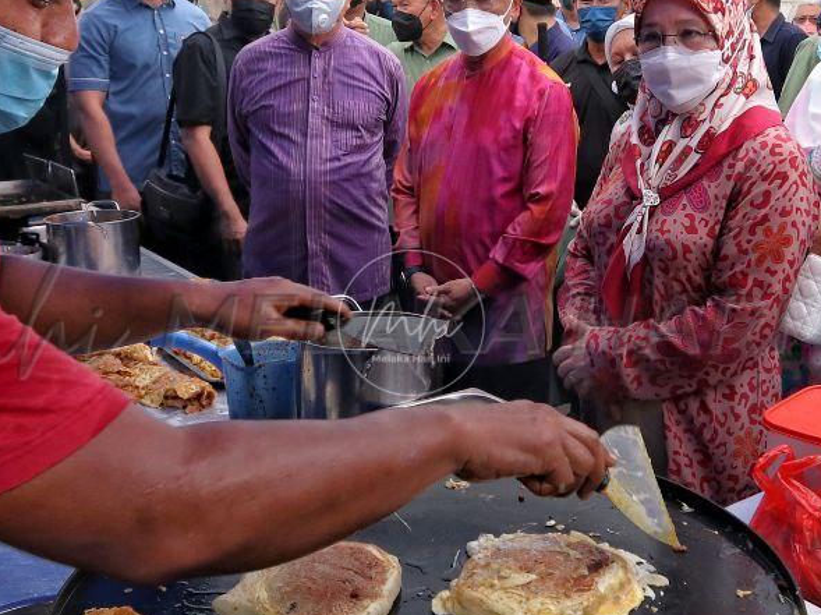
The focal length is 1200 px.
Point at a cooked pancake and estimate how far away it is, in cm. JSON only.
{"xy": [547, 583], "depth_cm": 102.3}
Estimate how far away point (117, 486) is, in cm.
71.3
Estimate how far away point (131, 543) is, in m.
0.724
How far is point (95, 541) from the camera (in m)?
0.716
